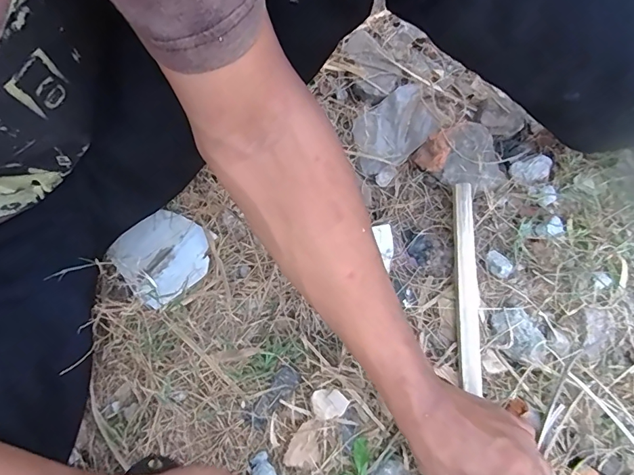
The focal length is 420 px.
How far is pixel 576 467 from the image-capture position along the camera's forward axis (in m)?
0.356

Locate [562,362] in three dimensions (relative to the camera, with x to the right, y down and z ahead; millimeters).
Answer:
(219, 112, 380)

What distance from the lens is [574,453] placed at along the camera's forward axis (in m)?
0.360

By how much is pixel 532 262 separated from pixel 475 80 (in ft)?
0.780

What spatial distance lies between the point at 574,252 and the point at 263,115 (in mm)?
337

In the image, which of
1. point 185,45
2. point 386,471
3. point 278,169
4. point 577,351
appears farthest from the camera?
point 577,351

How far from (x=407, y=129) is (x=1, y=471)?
1.541 ft

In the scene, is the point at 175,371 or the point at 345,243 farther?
the point at 175,371

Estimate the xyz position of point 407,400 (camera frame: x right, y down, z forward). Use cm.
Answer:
(6.3, 11.4, 29.8)

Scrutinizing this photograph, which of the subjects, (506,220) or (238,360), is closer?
(238,360)

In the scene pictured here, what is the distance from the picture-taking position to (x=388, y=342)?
287 mm

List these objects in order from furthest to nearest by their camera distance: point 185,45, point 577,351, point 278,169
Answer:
point 577,351 → point 278,169 → point 185,45

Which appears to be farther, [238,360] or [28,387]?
[238,360]

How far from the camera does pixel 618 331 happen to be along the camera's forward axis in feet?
1.306

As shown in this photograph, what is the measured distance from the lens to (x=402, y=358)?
0.953 ft

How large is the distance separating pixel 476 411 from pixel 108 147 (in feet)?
1.126

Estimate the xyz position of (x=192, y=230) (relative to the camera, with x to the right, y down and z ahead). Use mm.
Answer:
(-132, -7, 447)

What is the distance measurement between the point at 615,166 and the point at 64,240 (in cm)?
52.5

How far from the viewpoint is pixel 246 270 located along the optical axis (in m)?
0.442

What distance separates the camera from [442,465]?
0.294 metres

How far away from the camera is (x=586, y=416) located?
1.174 ft

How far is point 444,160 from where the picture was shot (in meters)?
0.454

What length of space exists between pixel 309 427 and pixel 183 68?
300mm
